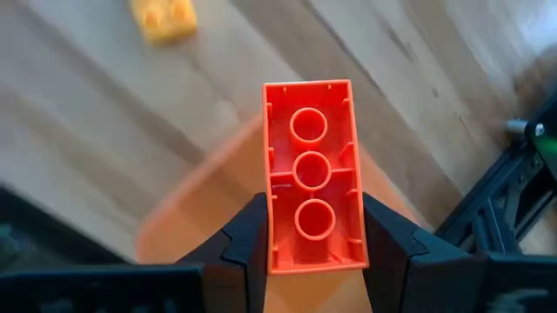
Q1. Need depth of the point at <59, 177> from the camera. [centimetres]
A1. 18 centimetres

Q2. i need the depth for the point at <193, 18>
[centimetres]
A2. 17 centimetres

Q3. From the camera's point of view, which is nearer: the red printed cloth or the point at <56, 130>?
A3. Red printed cloth not visible

